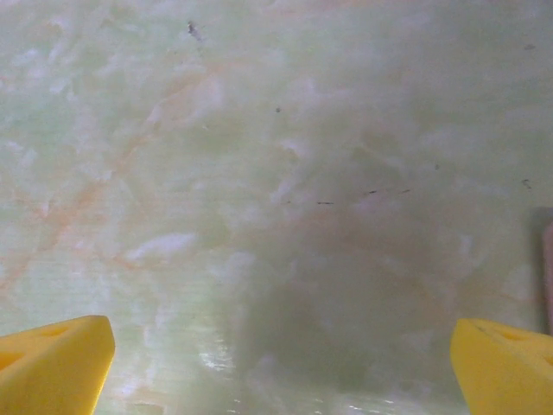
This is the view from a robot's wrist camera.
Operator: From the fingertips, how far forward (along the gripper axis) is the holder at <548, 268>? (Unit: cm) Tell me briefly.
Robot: Around 1.9 centimeters forward.
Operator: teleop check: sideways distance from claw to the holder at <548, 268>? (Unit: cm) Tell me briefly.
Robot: Probably 8.7 centimeters right.
